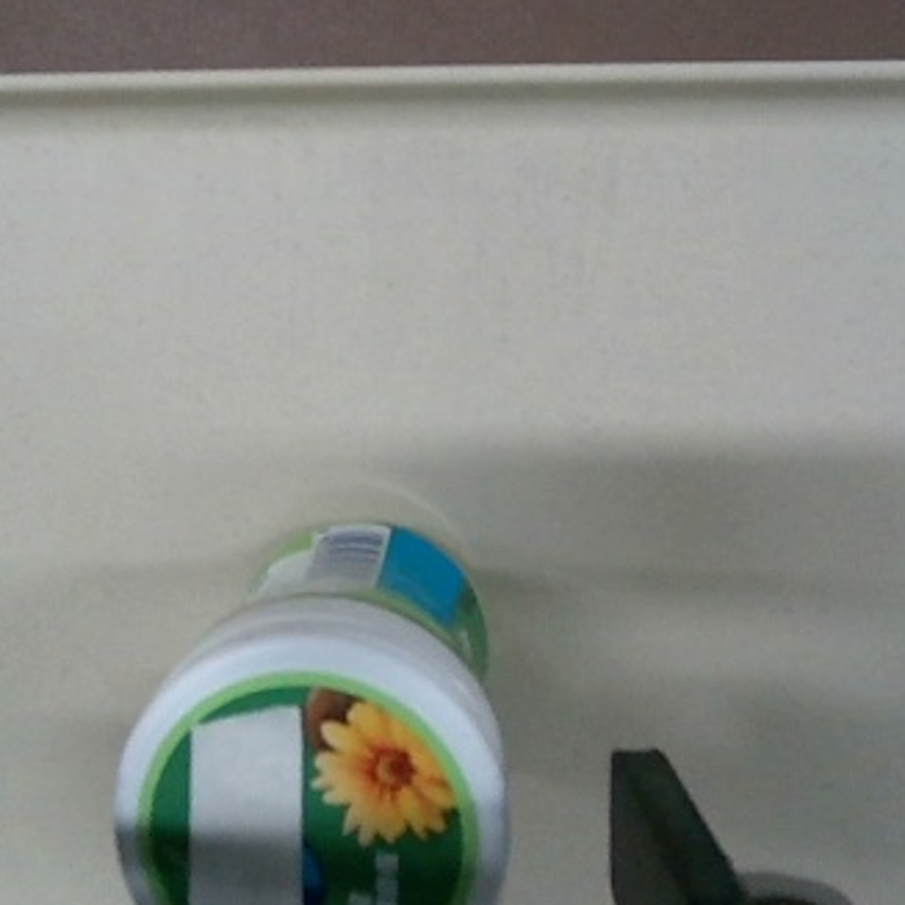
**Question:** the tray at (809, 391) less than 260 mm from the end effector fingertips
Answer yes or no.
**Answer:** yes

